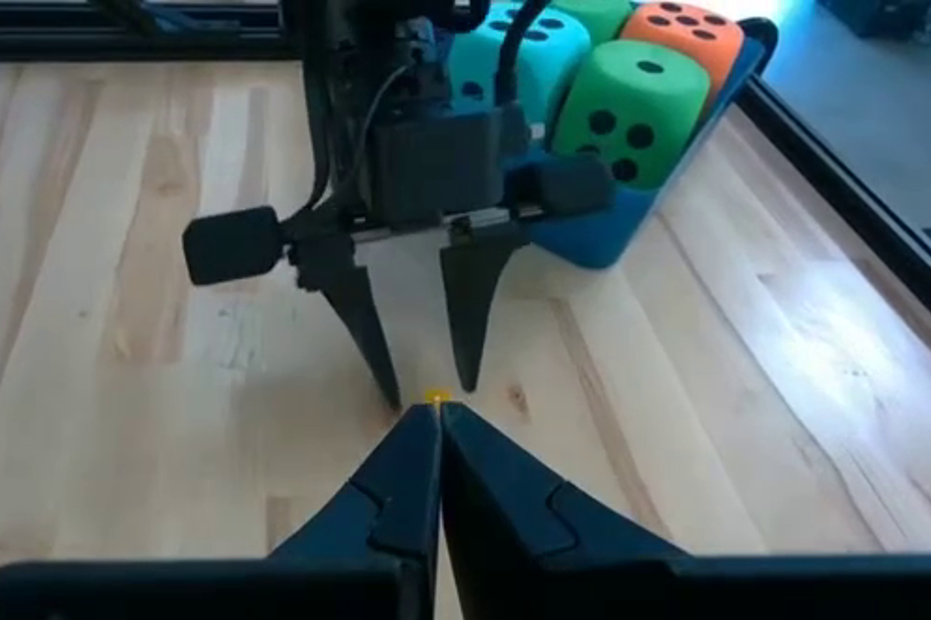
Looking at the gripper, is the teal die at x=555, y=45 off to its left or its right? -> For the teal die at x=555, y=45, it's right.
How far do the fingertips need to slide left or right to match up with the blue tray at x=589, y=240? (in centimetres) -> That's 10.7 centimetres right.
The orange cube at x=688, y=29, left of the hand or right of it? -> Right, I think.
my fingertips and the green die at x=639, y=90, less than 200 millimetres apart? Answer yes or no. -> no
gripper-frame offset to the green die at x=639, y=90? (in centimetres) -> Move the gripper 13.9 centimetres right, 6.5 centimetres up and 30.1 centimetres forward.
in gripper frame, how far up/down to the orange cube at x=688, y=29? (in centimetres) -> Shift 10.7 centimetres up.
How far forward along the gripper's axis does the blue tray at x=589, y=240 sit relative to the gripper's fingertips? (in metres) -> That'd be 0.266 metres.
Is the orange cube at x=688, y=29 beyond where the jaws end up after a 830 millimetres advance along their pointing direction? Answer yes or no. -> no
